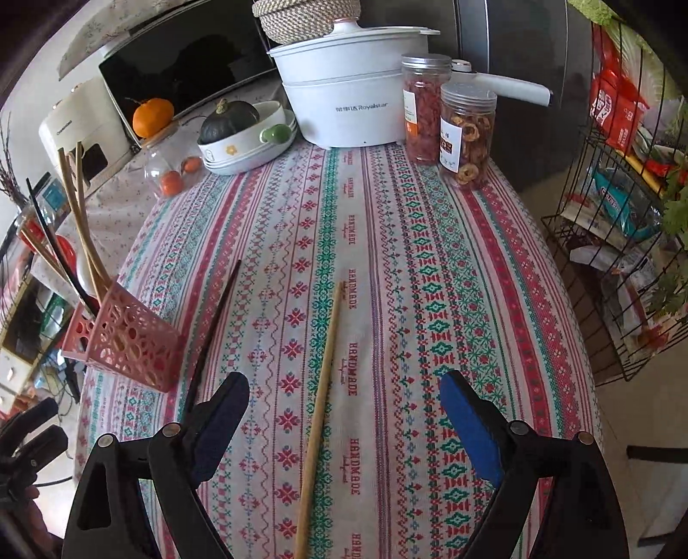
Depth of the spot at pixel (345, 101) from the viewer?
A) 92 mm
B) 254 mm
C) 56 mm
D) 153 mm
B) 254 mm
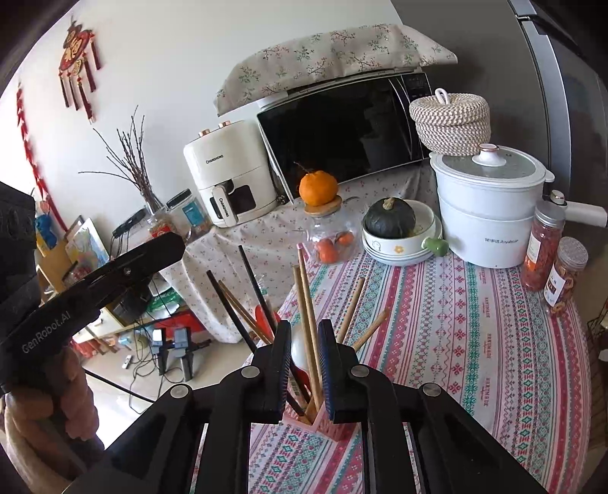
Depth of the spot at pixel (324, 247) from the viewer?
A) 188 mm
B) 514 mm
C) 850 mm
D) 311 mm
B) 514 mm
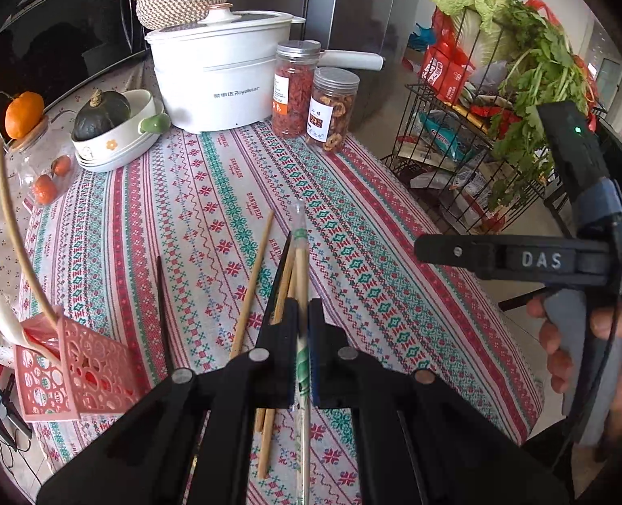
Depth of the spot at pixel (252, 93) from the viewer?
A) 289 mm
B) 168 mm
A) 289 mm
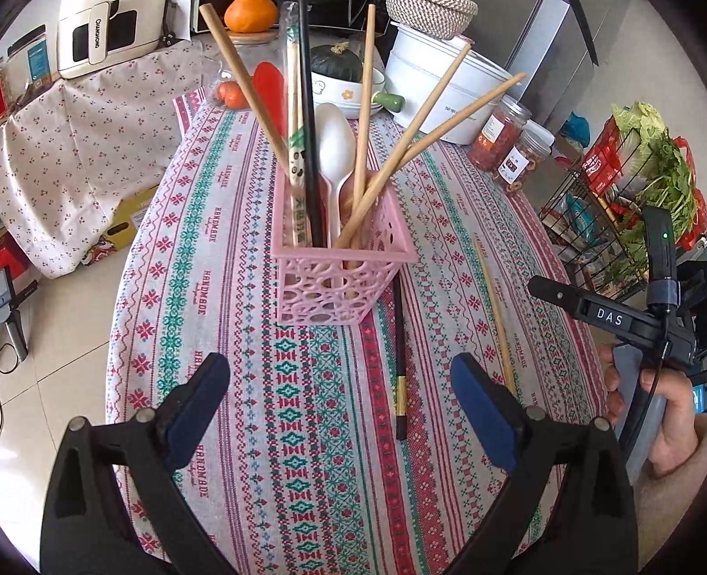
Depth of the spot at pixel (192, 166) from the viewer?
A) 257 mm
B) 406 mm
A) 257 mm
